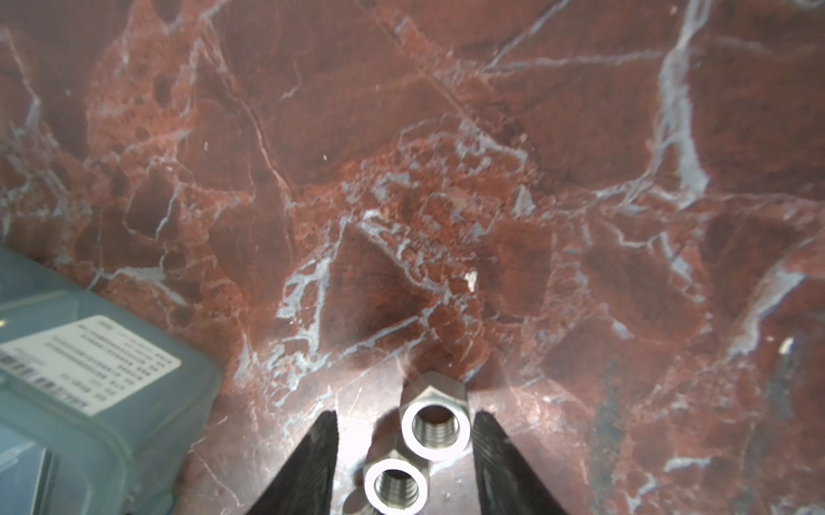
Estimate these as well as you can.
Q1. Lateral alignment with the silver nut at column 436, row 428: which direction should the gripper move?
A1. right

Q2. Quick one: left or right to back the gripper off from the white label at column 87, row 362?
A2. right

